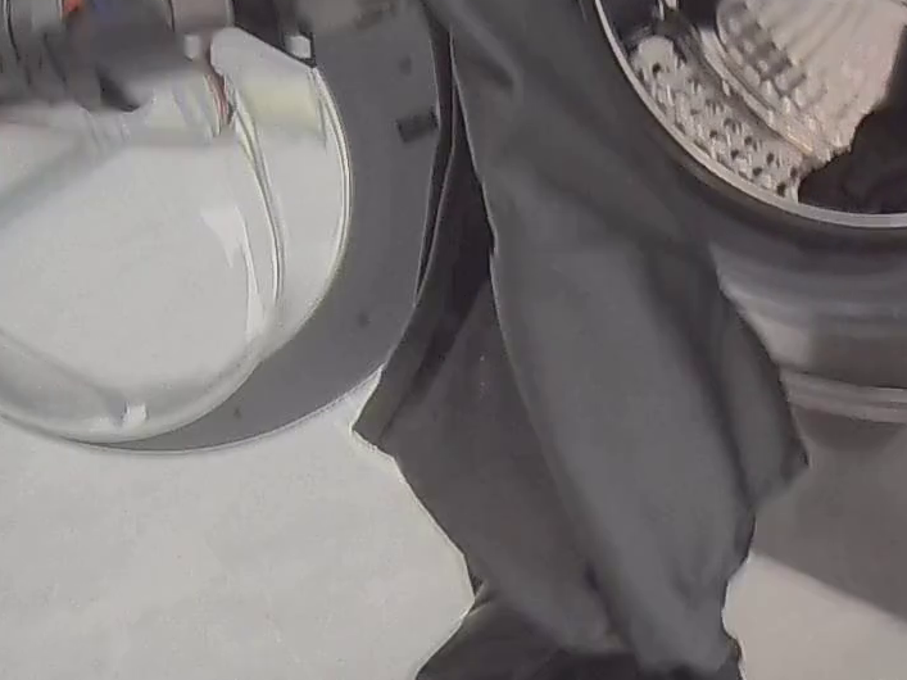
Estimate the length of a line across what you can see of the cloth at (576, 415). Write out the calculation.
Physical span ≈ 15.5 cm
Opposite edges: (392, 456), (776, 371)
Apparent span = √((776 - 392)² + (456 - 371)²) = 393 px
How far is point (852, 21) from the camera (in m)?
0.499
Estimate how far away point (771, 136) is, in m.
0.592
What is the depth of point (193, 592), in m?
0.715
